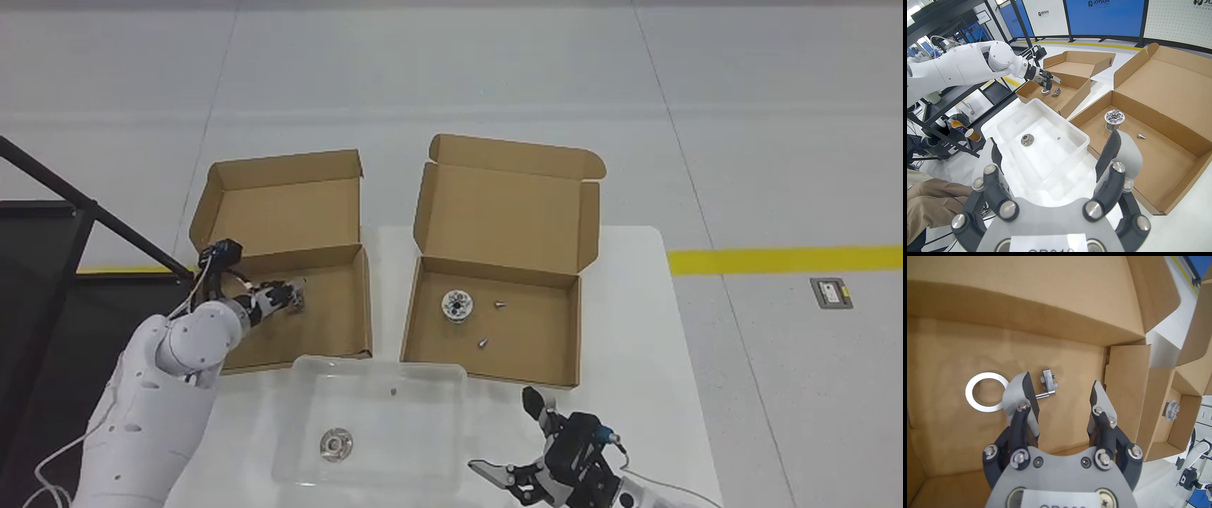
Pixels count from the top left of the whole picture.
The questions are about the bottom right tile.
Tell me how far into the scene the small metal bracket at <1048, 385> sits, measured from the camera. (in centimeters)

17.4 centimeters.

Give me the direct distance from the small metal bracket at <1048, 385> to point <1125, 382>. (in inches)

5.5 inches.

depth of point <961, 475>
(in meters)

0.150 meters.

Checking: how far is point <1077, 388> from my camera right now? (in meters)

0.220 meters.

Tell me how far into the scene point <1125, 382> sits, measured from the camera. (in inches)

8.1 inches.

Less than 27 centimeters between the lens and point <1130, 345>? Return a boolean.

True

